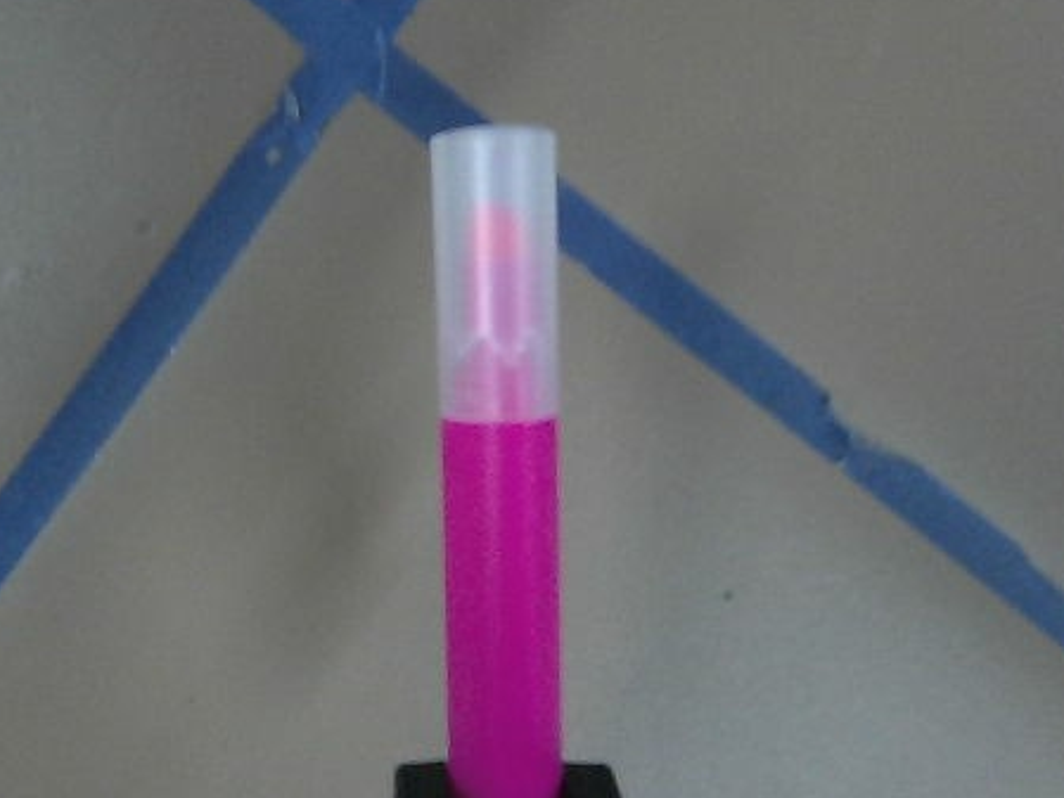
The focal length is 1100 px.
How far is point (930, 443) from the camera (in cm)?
20.5
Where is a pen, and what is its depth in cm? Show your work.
Position in the image: (494, 171)
Opposite edges: (445, 568), (557, 564)
Span in pixels = √((557 − 445)² + (568 − 564)²) = 112 px
Real span ≈ 1.5 cm
Depth = focal length × real span / span in pixels = 1100 × 1.5 / 112 = 14.7 cm
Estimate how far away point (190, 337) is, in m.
0.20
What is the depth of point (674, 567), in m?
0.21
